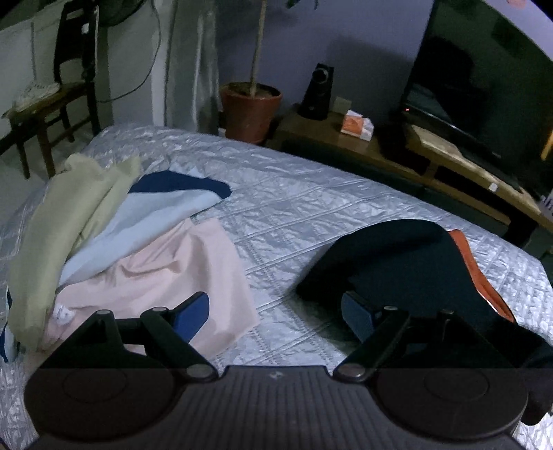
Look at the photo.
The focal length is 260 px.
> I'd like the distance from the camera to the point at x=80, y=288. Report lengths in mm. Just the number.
198
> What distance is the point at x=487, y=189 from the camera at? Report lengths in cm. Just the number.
80.0
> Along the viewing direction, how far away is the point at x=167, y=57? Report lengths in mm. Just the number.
815
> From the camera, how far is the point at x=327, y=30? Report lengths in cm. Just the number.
90.6
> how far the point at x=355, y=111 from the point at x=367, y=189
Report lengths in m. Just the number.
0.908
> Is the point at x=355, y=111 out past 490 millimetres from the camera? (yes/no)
Yes
